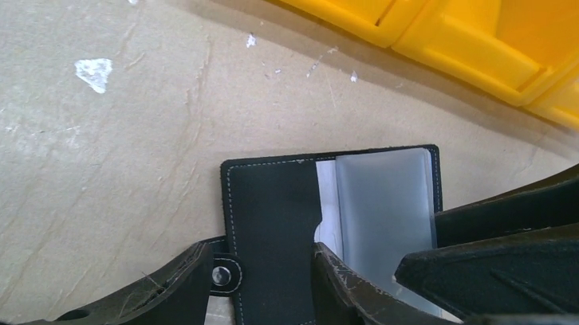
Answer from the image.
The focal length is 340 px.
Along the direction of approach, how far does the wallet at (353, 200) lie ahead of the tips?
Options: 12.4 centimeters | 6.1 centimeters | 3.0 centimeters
6.1 centimeters
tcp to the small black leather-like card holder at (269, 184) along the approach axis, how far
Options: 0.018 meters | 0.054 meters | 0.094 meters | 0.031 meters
0.054 meters
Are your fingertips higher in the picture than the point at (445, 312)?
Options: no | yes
yes
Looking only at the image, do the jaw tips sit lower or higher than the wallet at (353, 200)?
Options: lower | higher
lower
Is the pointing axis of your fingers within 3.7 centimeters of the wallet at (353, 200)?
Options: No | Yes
No
